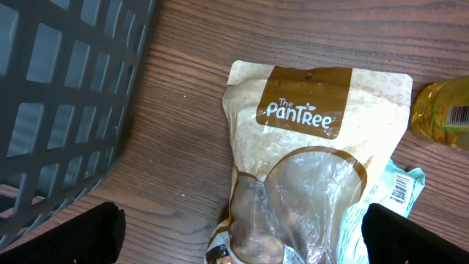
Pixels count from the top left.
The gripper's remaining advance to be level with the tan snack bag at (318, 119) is 4.3 in.
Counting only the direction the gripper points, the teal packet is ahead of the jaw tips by 4.0 in.
